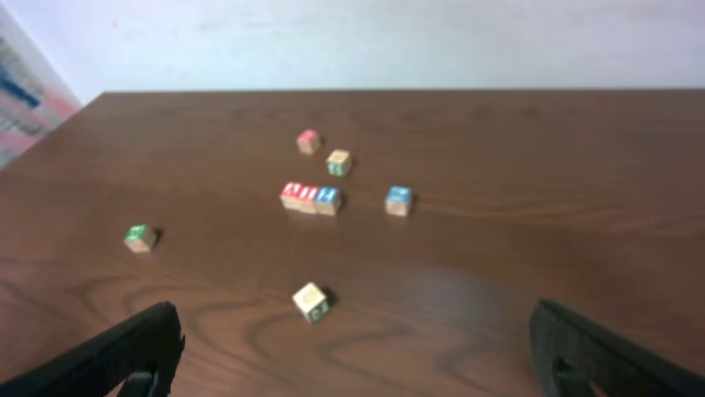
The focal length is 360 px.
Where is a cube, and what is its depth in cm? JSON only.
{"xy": [140, 237], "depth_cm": 55.5}
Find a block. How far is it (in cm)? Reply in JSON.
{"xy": [310, 298], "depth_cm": 43.3}
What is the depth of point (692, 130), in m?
0.559
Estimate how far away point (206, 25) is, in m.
0.848
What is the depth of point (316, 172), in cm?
63.6
